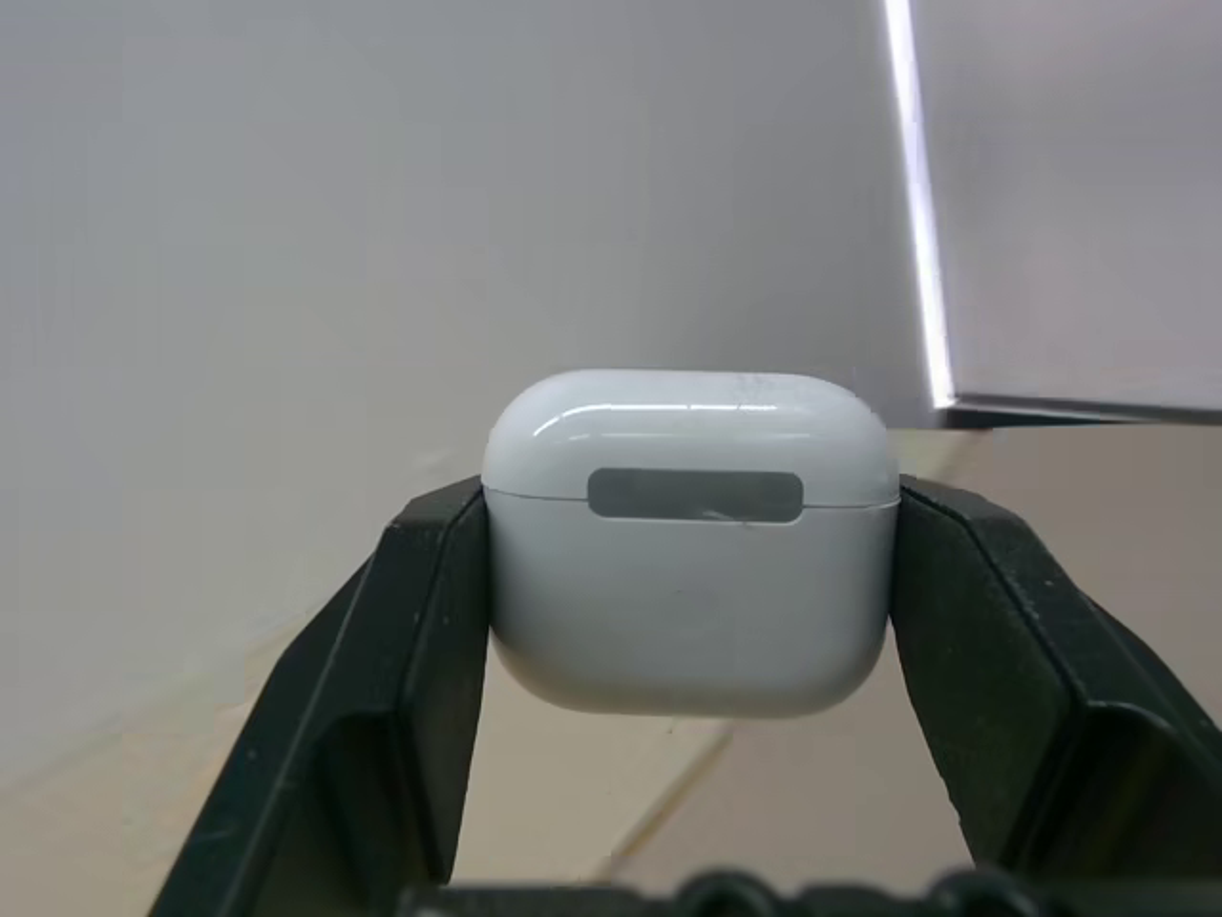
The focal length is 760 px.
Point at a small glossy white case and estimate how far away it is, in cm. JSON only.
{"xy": [694, 524], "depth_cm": 8.6}
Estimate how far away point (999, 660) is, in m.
0.067
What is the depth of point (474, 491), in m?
0.090
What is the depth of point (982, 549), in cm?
7.2
